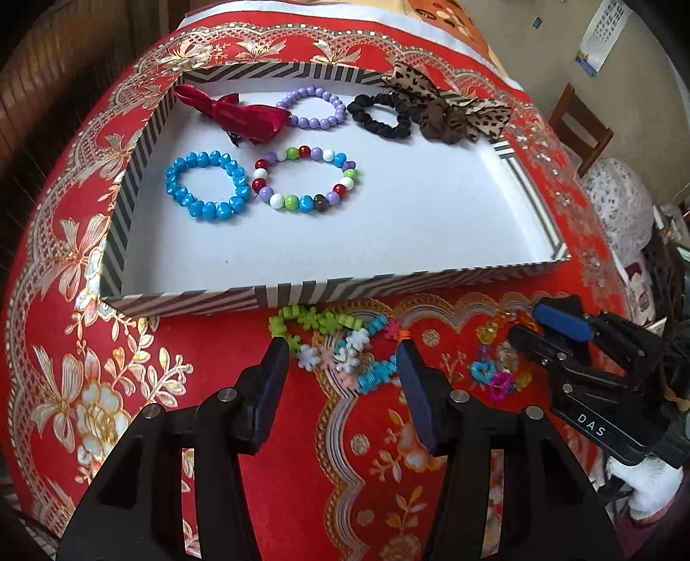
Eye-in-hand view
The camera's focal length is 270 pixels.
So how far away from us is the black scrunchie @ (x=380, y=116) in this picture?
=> 8.9 inches
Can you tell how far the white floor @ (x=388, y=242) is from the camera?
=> 6.7 inches
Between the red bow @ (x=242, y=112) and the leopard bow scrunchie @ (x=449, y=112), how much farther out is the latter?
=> 3.1 inches
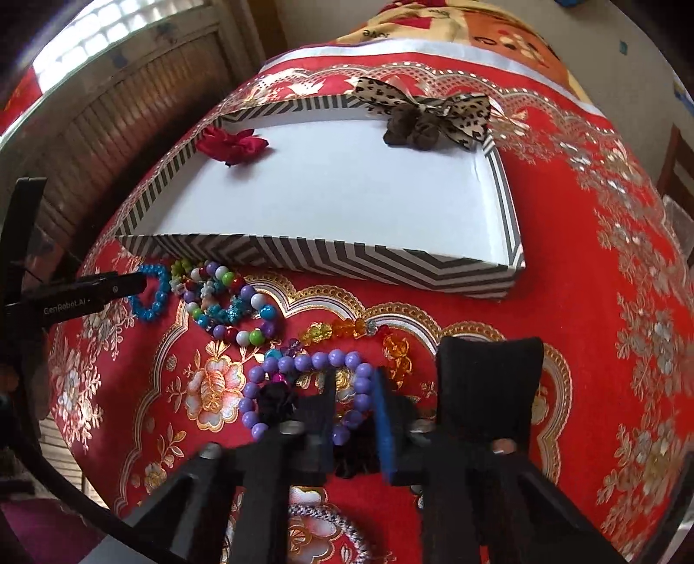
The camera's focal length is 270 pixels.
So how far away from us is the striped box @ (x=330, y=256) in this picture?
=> 5.6 inches
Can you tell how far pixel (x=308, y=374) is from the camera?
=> 5.6 inches
